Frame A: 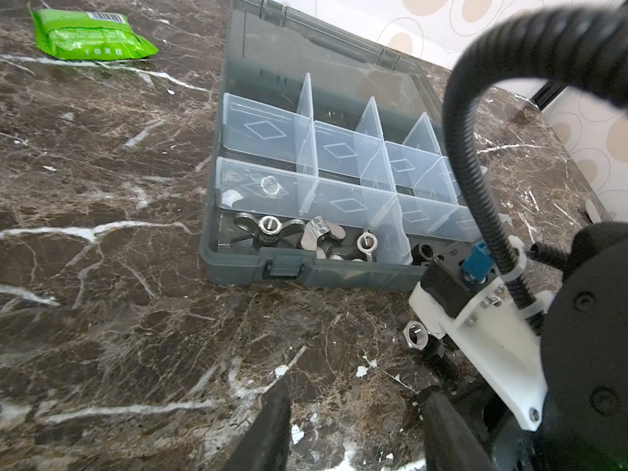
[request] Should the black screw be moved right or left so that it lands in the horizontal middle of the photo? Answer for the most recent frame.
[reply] Left
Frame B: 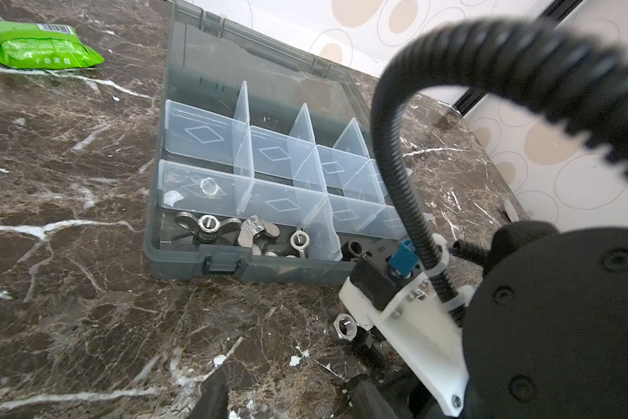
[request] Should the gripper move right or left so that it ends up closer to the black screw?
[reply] Right
